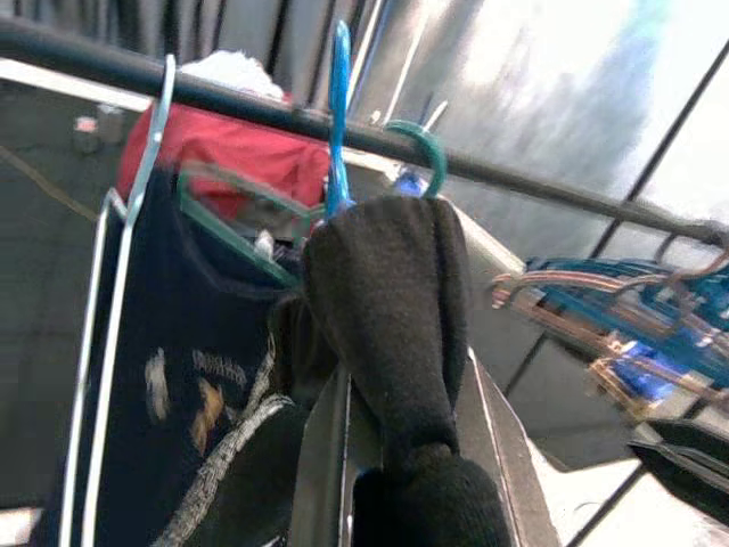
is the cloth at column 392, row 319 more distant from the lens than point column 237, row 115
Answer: No
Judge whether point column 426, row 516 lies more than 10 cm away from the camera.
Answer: No
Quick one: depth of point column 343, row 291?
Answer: 8.0 cm
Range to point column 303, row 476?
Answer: 7.1 cm
